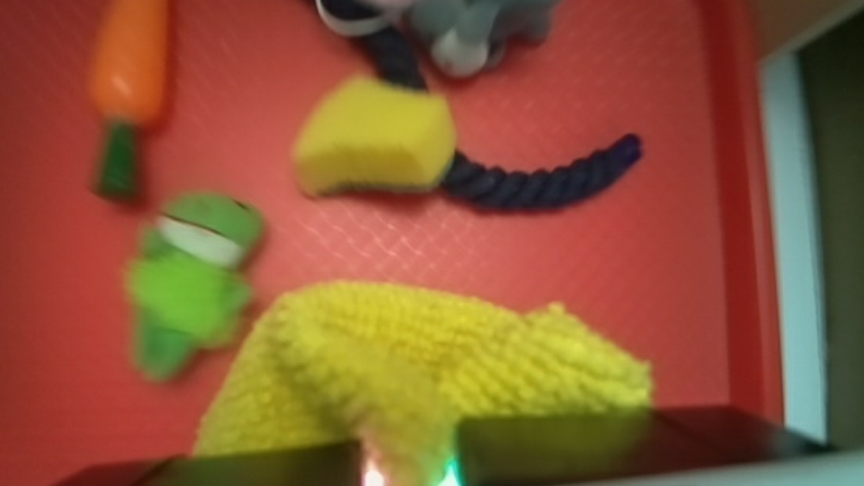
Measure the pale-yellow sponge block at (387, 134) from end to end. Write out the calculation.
Real span ≈ 6.0 cm
Endpoints: (298, 137), (454, 132)
Span in the image = √((454 - 298)² + (137 - 132)²) = 156 px
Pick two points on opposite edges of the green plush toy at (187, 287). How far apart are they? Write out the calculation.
Real span ≈ 4.5 cm
Endpoints: (127, 277), (251, 298)
Span in the image = √((251 - 127)² + (298 - 277)²) = 126 px
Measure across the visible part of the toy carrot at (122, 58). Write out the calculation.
Real span ≈ 2.7 cm
Endpoints: (94, 57), (166, 62)
Span in the image = √((166 - 94)² + (62 - 57)²) = 72 px
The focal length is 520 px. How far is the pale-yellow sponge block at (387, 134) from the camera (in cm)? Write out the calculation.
Depth = focal length · real span / span in the image = 520 · 6.0 / 156 = 20.0 cm
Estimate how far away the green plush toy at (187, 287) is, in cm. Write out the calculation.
Depth = focal length · real span / span in the image = 520 · 4.5 / 126 = 18.6 cm
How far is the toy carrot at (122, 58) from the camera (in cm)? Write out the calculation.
Depth = focal length · real span / span in the image = 520 · 2.7 / 72 = 19.5 cm
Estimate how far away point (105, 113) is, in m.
0.197
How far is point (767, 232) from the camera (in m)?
0.230
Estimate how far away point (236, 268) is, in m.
0.204
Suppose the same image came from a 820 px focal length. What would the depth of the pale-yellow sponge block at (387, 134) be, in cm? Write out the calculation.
Depth = focal length · real span / span in the image = 820 · 6.0 / 156 = 31.5 cm
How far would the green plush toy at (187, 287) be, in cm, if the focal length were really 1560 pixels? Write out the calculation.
Depth = focal length · real span / span in the image = 1560 · 4.5 / 126 = 55.7 cm
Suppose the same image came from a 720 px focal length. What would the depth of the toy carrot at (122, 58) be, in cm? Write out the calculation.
Depth = focal length · real span / span in the image = 720 · 2.7 / 72 = 27.0 cm
